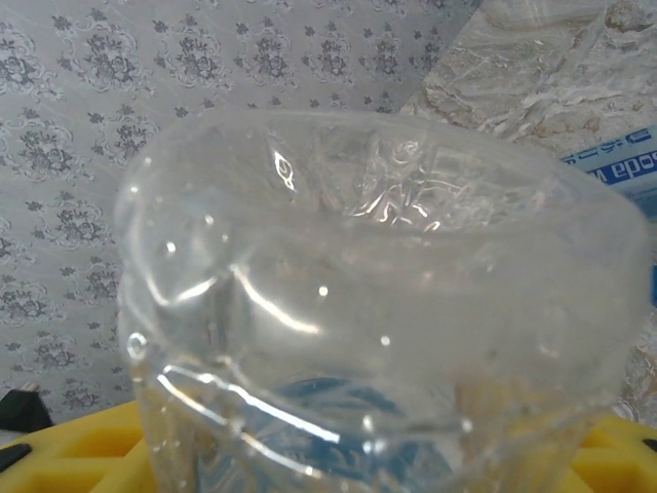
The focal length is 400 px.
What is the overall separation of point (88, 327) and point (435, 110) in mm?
521

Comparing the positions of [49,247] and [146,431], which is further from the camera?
[49,247]

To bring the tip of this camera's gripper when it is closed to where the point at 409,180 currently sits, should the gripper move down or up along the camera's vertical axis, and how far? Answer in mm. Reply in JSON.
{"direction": "up", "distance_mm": 71}

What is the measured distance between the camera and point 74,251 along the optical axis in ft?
1.521

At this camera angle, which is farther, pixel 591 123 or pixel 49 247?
pixel 49 247

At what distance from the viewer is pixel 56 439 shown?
6.5 centimetres

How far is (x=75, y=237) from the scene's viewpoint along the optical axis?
458 mm

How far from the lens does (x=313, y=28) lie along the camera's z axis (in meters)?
0.489

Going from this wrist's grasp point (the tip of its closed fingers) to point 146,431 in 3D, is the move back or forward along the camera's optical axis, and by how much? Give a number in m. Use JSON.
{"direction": "back", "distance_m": 0.024}

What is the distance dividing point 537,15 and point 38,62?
0.527 m

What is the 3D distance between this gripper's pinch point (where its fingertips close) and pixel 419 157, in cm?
15.4

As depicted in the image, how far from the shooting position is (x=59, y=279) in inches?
18.48

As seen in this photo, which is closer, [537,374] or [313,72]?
[537,374]

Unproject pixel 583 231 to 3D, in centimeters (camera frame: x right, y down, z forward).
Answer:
(13.3, -0.8, 20.9)

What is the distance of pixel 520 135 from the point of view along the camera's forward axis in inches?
15.93

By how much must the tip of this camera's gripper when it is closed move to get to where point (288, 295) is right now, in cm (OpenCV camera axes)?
(-1.7, -1.7, 6.0)

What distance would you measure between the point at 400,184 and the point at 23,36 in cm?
38.0

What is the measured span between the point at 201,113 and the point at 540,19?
1.325 feet

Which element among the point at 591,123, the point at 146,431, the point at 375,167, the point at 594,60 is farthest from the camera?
the point at 594,60

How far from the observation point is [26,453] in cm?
6.1

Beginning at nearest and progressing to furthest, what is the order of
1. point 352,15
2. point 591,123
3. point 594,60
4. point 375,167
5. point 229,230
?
point 229,230
point 375,167
point 591,123
point 594,60
point 352,15

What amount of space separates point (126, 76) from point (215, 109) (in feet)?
0.319

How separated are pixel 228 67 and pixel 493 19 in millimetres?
335

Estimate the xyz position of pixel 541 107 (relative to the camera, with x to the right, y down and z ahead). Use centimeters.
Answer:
(21.5, -14.2, 40.3)

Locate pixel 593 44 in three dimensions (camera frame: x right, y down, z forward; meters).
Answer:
(0.263, -0.202, 0.395)

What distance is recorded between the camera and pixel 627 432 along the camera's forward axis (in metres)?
0.065

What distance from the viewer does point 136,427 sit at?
71 millimetres
